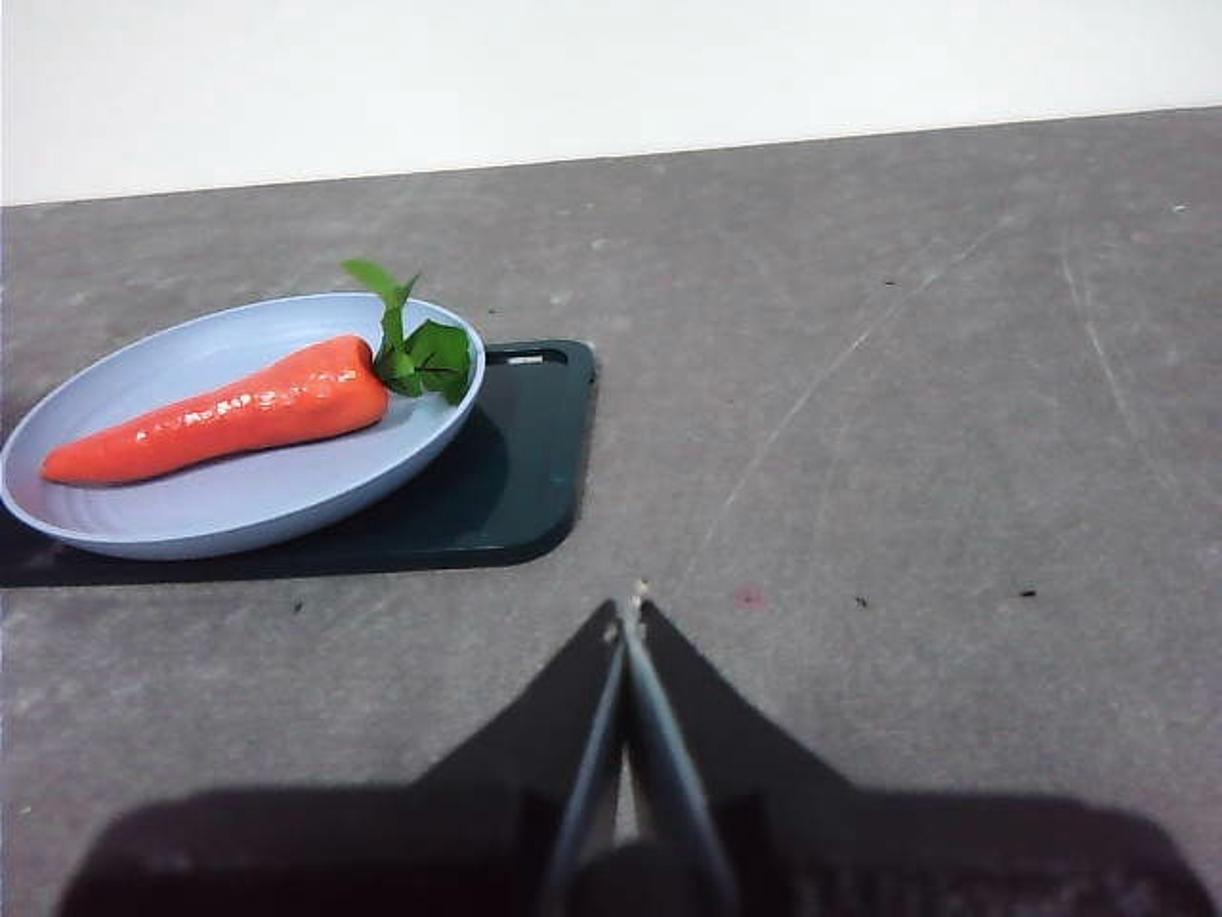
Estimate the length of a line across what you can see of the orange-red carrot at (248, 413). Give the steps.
Actual span ≈ 13.7 cm
Opposite edges: (45, 476), (375, 374)
Span in the image = √((375 - 45)² + (476 - 374)²) = 345 px
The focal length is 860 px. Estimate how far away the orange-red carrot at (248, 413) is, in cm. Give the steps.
Distance from the camera = focal length · actual span / span in the image = 860 · 13.7 / 345 = 34.2 cm
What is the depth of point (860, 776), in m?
0.232
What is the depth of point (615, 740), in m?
0.110
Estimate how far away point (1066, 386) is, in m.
0.373
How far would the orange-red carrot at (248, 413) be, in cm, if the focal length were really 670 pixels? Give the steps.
Distance from the camera = focal length · actual span / span in the image = 670 · 13.7 / 345 = 26.6 cm
